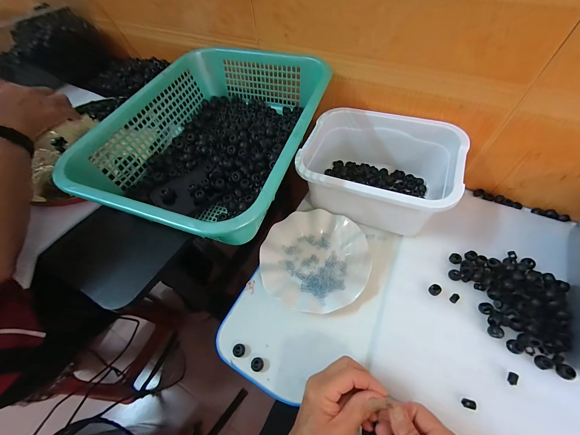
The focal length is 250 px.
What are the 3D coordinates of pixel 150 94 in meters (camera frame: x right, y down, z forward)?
(-0.239, -0.212, 0.426)

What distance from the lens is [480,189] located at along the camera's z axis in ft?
1.604

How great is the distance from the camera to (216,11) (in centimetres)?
47.6

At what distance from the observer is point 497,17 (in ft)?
1.007

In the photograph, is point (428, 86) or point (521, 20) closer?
point (521, 20)

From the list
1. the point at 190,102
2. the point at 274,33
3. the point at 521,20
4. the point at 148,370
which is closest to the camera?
the point at 521,20

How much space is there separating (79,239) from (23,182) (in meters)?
0.120

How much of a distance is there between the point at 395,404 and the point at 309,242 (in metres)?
0.258

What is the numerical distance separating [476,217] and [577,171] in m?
0.146

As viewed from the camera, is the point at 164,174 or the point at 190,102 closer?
the point at 164,174

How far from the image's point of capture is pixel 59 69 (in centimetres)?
59.4

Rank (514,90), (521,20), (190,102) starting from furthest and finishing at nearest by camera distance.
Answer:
(190,102) → (514,90) → (521,20)

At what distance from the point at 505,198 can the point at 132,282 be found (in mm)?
683

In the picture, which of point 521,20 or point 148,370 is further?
point 148,370

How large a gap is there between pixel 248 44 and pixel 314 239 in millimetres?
416

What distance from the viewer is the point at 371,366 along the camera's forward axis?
0.345 metres

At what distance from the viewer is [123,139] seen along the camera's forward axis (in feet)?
1.283

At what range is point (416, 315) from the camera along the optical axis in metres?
0.373

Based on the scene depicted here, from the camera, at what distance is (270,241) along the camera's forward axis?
1.486ft

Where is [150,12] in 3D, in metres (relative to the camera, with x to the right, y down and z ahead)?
(-0.312, -0.461, 0.556)

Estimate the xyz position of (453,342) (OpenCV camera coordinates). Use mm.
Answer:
(227, 174, 344)

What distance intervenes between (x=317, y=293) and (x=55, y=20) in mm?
850

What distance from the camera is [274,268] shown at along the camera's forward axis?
428mm
